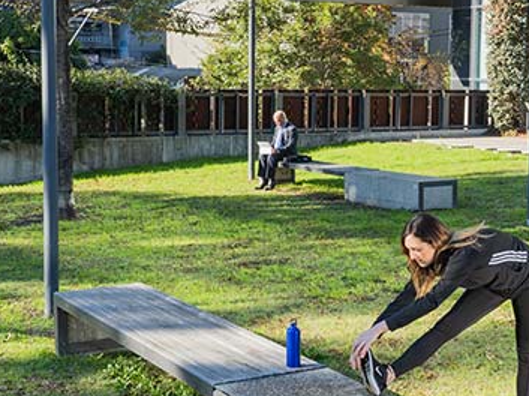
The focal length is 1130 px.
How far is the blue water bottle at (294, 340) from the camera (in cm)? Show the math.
Edge pixels: (293, 319), (293, 368)
Real size ~ 28.0 cm
Apparent size = 368 - 319 = 49 px
Depth = focal length * real size / apparent size = 1130 * 28.0 / 49 = 645.7 cm
